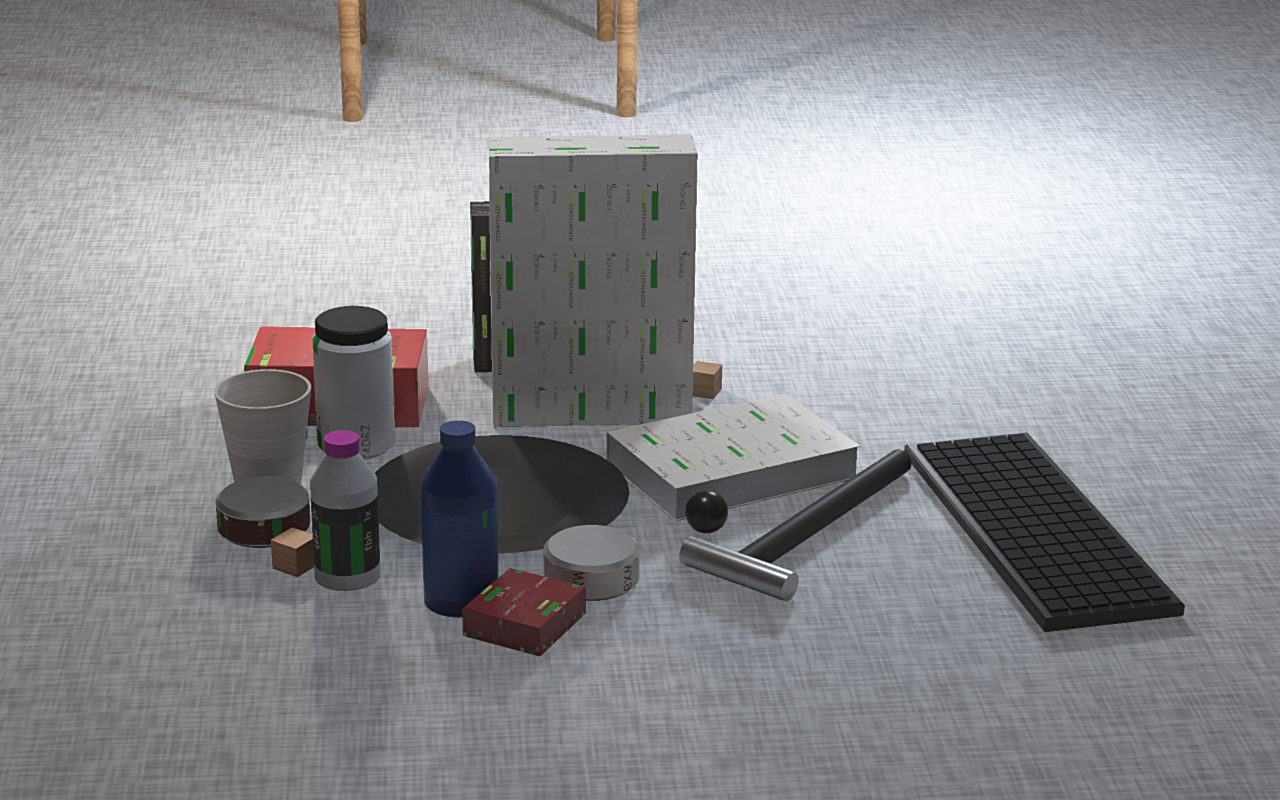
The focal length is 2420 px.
Work out how far the book at pixel 732,454 is from the camera's viewpoint.
231 cm
the depth at the keyboard at pixel 1042,533?
220 cm
What's the distance to point 786,444 from the camera position?
233 cm
